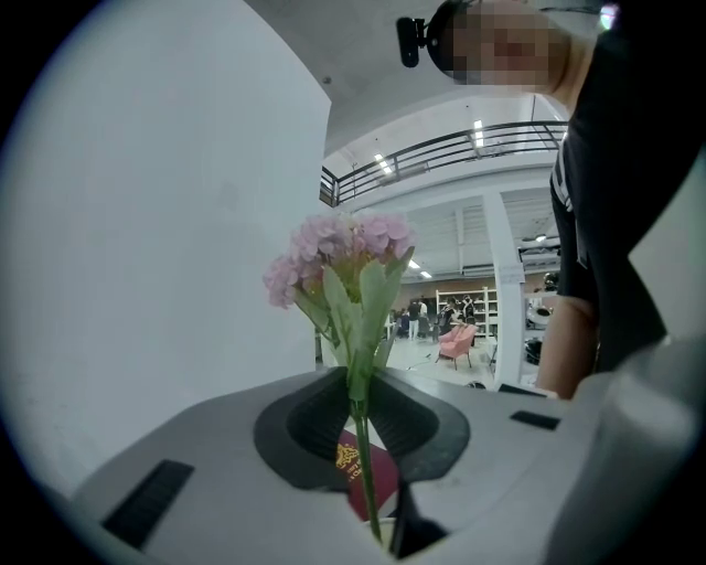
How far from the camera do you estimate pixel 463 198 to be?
5.629 ft

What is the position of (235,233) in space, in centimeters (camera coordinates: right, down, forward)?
(-22.8, -9.6, 26.8)

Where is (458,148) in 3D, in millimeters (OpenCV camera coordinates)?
(1688, -2220, 1991)

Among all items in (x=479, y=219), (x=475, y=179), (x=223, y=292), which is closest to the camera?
(x=223, y=292)

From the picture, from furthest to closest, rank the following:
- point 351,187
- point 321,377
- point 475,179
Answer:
point 351,187
point 475,179
point 321,377

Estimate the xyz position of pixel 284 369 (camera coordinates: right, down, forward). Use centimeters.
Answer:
(-15.7, 18.9, 32.7)

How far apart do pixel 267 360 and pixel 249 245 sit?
0.236 metres

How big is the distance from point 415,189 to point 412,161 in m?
0.946

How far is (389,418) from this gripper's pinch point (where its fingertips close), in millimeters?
42

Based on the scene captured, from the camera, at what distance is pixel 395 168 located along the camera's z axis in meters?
2.501

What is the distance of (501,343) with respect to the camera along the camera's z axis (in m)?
1.398

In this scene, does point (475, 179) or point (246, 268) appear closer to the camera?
point (246, 268)

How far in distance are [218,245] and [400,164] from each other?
10.876 ft

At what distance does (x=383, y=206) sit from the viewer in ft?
7.919

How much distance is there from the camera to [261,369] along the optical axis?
286mm

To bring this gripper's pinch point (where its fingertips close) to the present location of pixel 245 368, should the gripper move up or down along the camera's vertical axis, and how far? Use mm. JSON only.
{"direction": "down", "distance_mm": 105}

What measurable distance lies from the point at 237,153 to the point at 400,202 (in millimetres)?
2376

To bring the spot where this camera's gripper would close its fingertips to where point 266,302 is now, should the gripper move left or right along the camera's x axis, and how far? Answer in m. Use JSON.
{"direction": "left", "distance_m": 0.190}

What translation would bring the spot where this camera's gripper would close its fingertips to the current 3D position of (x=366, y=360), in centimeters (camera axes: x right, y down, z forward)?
(-0.1, -0.9, -1.9)

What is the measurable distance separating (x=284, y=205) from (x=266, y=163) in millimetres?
116

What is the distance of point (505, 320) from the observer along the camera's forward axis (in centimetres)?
137.5

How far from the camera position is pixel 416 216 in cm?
239.7

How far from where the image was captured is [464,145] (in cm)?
190.1

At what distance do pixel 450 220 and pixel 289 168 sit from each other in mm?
2824

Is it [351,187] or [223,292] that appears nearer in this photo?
[223,292]

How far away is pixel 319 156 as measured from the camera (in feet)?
1.595

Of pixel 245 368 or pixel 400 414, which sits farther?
pixel 245 368
